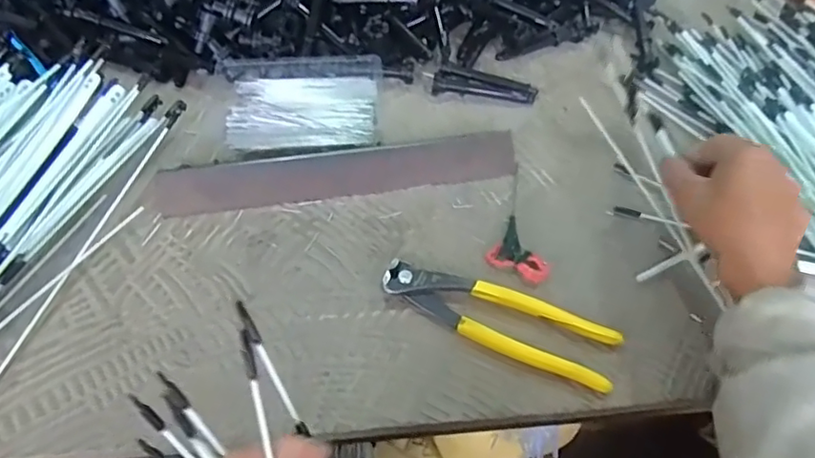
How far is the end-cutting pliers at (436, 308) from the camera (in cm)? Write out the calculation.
Edge pixels: (381, 287), (605, 378)
True span parallel to the image plane ≈ 16.5 cm
Span in the image = √((605 - 381)² + (378 - 287)²) = 242 px
Focal length ≈ 580 px
Distance = focal length · true span / span in the image = 580 · 16.5 / 242 = 39.5 cm
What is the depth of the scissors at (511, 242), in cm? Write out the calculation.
Edge pixels: (516, 166), (548, 273)
True span parallel to the image plane ≈ 8.7 cm
Span in the image = √((548 - 516)² + (273 - 166)²) = 112 px
Distance = focal length · true span / span in the image = 580 · 8.7 / 112 = 45.1 cm
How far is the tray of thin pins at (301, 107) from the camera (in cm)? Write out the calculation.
Edge pixels: (228, 109), (377, 103)
True span parallel to the image plane ≈ 13.2 cm
Span in the image = √((377 - 228)² + (109 - 103)²) = 149 px
Distance = focal length · true span / span in the image = 580 · 13.2 / 149 = 51.4 cm
